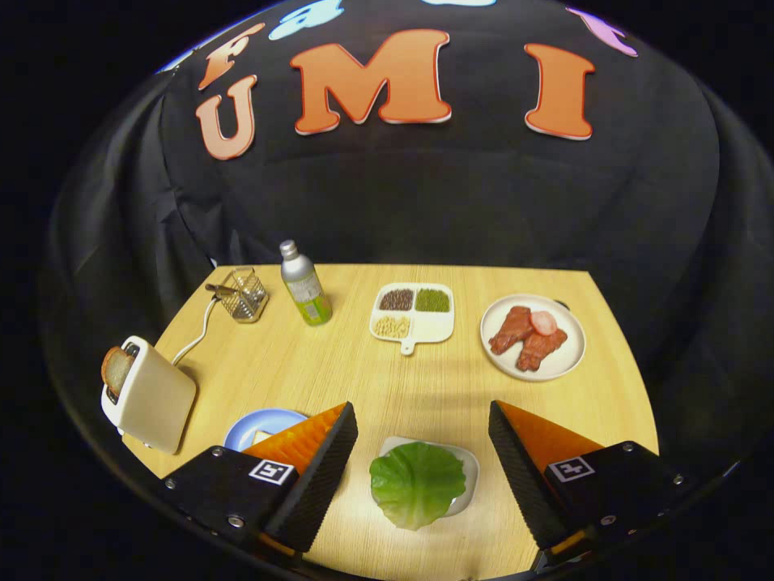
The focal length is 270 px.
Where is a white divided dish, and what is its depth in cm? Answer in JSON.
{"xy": [440, 327], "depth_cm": 48.6}
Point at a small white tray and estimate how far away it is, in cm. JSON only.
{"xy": [469, 472], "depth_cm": 27.9}
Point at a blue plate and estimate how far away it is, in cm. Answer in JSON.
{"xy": [260, 425], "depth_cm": 31.4}
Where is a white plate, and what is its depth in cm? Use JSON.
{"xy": [571, 353], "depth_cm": 40.9}
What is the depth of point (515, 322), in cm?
46.2
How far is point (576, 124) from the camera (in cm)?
38.5
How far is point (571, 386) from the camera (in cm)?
36.8
